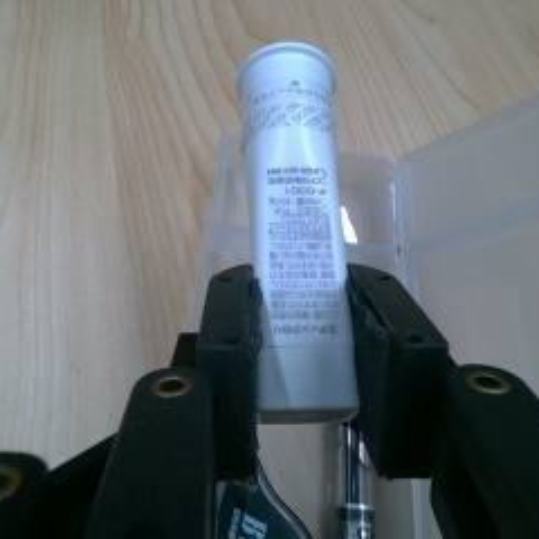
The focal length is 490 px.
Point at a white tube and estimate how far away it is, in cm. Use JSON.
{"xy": [286, 77], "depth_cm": 9.5}
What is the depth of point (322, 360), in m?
0.089
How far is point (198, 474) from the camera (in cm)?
5.5
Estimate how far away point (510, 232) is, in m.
0.166
